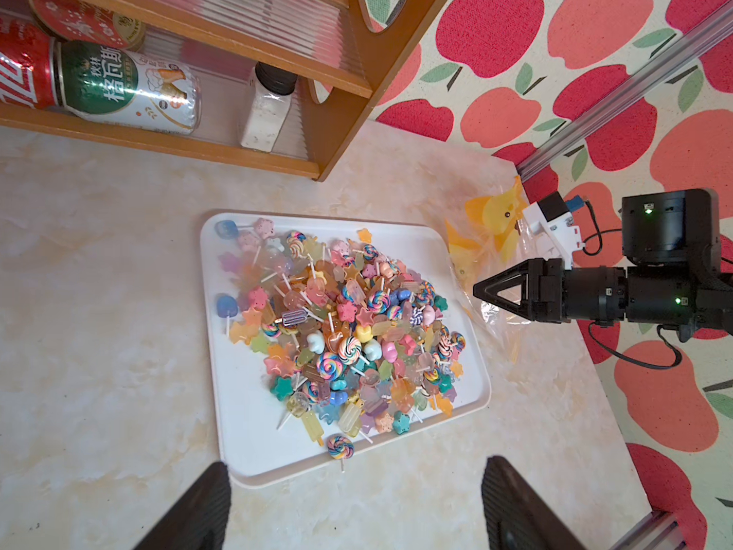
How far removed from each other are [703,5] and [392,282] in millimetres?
706

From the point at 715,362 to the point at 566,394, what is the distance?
25.5 cm

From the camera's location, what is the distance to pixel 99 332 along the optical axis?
11.59 inches

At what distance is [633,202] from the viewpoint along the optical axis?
33.3 centimetres

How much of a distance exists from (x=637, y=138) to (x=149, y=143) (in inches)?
34.25

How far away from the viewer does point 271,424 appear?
339 mm

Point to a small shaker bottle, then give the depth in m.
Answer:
(264, 110), 0.380 m

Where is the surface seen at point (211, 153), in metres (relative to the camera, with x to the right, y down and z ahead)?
(-0.182, -0.133, 0.396)

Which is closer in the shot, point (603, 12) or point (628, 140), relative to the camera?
point (603, 12)

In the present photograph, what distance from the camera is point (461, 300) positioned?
0.559 m

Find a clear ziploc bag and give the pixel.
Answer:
(484,235)

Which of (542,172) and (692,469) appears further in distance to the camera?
(542,172)

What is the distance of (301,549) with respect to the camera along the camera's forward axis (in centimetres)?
31.6

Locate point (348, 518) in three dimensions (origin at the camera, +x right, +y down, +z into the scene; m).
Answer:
(-0.019, 0.232, 0.348)

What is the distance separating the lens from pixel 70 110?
31.0cm

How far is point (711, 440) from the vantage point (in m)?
0.623

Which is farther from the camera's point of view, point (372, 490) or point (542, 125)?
point (542, 125)

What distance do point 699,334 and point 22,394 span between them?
37.02 inches

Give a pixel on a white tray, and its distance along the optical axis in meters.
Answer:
(238, 437), 0.320 meters

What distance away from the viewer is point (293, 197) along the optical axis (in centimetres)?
46.5
